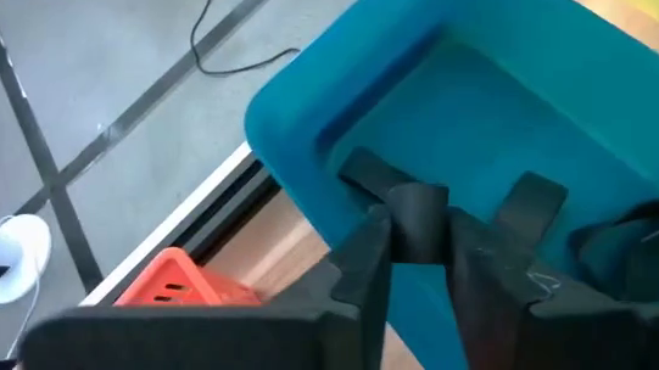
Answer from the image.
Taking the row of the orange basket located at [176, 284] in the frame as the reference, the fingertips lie above it.
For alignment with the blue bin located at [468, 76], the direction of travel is right.
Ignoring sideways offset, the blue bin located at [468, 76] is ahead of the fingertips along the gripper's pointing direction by 11.4 cm.
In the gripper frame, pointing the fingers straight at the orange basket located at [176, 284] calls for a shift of 10.1 cm left and 5.7 cm down.
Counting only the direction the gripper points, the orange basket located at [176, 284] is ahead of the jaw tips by 4.6 cm.
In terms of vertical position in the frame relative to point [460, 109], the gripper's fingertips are further down.
